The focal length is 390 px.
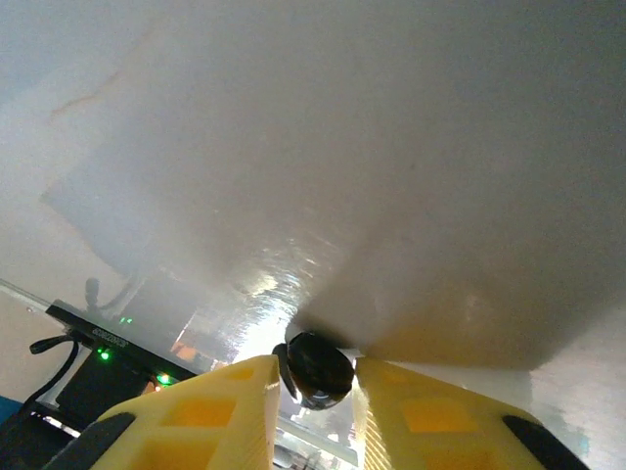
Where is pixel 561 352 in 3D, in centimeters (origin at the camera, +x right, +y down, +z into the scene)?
(3.4, 1.6, 5.2)

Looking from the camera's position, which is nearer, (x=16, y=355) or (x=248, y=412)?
(x=248, y=412)

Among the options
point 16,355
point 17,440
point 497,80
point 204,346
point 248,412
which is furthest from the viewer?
point 16,355

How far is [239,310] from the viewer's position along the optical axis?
4.07 inches

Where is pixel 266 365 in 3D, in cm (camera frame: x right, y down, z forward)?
(-0.9, 2.8, 8.2)

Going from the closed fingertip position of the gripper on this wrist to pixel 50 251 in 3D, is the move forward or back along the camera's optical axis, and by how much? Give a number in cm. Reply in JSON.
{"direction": "forward", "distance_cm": 6.5}

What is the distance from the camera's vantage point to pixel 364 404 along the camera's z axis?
0.074 metres

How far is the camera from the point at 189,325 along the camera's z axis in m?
0.151

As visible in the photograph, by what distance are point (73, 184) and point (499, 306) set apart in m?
0.084

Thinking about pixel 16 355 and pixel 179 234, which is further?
pixel 16 355

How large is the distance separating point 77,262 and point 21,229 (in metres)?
0.025

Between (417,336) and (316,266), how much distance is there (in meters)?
0.023

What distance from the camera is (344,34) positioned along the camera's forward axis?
2.9cm

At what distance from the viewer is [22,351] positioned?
0.579 m

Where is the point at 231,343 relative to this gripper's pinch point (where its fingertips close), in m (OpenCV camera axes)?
(-0.031, 0.007, 0.050)

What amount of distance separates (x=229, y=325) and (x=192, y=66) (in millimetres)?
96

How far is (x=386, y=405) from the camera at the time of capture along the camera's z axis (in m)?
0.066

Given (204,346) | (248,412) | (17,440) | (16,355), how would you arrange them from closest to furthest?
(248,412) < (204,346) < (17,440) < (16,355)

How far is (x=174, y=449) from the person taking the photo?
5.8 centimetres

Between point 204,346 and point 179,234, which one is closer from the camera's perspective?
point 179,234

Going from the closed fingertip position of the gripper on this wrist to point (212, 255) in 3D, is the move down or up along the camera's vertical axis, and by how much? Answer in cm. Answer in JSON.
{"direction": "up", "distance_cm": 3.0}

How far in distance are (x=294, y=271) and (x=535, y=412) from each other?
5.4 cm

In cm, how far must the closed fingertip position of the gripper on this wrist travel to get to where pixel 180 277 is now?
4.4

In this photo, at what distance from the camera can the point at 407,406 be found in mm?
68

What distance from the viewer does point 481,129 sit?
0.100 feet

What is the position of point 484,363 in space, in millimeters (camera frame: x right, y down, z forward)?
(30, 22, 65)

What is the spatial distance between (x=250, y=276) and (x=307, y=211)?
33 mm
